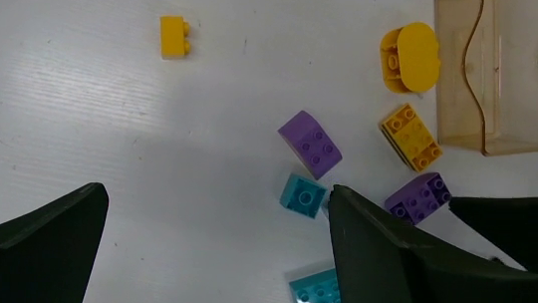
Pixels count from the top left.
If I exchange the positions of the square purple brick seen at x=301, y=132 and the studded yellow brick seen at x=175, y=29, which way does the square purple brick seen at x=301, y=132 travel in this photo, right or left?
Left.
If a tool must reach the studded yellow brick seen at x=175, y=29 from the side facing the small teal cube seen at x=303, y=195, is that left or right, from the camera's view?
Right.
